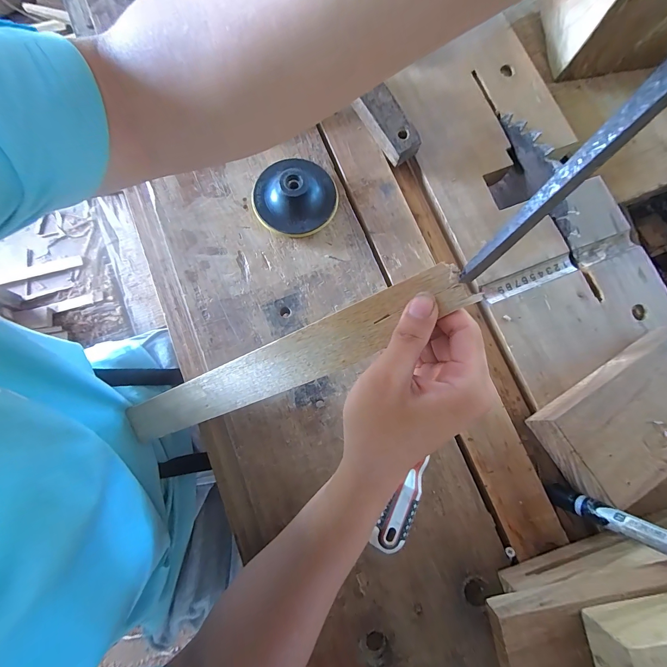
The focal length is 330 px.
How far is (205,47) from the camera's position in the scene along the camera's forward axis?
5.95 inches

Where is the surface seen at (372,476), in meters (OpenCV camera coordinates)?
(0.023, 0.086, 0.194)

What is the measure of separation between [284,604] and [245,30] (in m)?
0.33

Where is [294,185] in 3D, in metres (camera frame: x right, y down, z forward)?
(-0.040, -0.150, 0.333)

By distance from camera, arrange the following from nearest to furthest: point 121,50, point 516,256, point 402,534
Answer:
point 121,50, point 402,534, point 516,256

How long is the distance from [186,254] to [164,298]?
0.05m

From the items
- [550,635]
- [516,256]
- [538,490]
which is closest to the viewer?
[550,635]

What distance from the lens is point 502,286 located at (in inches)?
14.22

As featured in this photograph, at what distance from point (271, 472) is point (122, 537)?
12.8cm

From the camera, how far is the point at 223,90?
0.532 ft

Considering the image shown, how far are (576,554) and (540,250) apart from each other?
0.29m

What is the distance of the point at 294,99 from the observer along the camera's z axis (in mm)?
162

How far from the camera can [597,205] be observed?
0.38m

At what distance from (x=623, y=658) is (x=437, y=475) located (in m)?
0.15

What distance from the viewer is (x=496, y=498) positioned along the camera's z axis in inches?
12.17

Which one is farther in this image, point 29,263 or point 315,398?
point 29,263

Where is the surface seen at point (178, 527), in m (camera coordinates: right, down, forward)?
(-0.188, 0.236, 0.388)

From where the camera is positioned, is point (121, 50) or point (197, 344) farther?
point (197, 344)

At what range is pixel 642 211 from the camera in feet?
1.66

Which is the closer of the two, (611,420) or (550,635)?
(550,635)

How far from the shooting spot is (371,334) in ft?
0.73

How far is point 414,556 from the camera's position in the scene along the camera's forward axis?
298mm

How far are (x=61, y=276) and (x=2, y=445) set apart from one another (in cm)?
142.5
